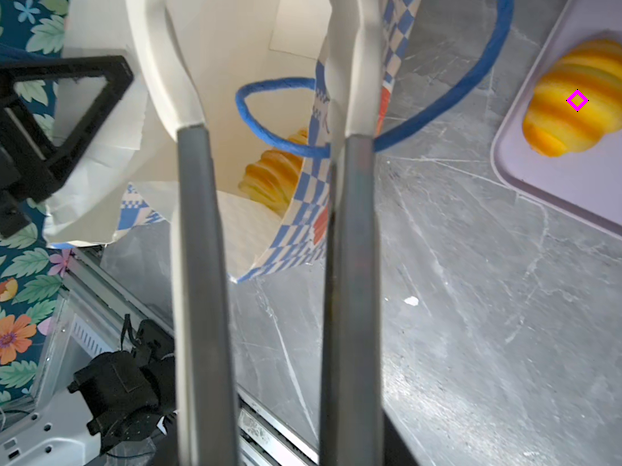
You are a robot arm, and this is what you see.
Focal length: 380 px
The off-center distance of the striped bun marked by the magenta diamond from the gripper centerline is 9.2in to the right.
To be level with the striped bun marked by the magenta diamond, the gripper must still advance 9.1in.
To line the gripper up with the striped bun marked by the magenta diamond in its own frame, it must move 0.6in up.
